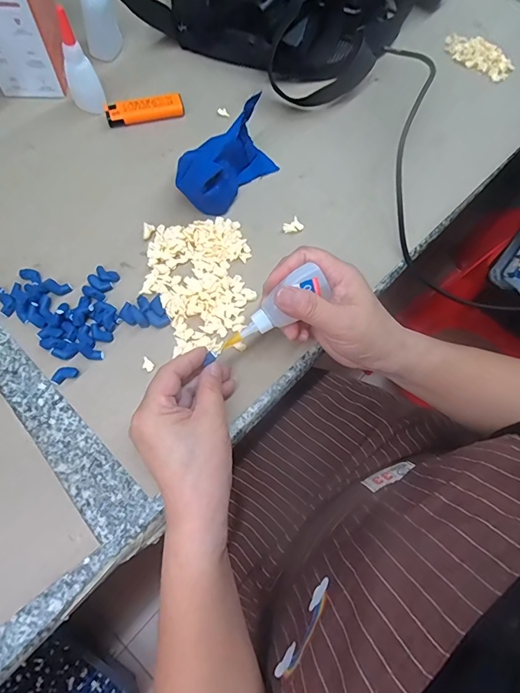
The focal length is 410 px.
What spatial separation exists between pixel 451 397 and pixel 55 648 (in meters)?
1.000

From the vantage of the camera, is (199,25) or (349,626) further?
(199,25)

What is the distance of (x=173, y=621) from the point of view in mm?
251

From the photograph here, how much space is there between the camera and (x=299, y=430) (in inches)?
17.16

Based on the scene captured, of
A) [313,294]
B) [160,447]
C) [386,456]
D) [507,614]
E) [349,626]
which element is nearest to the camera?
[507,614]

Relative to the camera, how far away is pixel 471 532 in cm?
21.2

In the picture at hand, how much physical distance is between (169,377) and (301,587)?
0.188m

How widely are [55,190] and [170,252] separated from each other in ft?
0.448

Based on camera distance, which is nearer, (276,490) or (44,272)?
(44,272)

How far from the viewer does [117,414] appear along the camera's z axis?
0.330m

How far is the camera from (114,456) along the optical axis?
1.047 feet

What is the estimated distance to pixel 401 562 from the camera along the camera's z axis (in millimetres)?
224

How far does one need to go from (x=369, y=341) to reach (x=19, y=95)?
451mm

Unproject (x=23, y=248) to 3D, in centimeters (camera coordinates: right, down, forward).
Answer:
(-21.8, -9.0, 37.5)

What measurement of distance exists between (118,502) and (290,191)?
330 mm

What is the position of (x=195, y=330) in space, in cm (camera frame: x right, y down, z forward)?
(-5.6, -1.4, 35.6)

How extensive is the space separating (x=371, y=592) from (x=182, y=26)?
1.896 feet

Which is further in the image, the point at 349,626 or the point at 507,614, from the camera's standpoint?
the point at 349,626

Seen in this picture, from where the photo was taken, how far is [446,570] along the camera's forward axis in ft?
0.668

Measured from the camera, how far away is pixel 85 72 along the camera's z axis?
0.408 m

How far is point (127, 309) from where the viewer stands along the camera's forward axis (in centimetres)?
35.4

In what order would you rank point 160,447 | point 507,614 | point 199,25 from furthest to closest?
point 199,25, point 160,447, point 507,614

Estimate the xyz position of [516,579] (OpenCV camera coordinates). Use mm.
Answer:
(115, 105, 181)
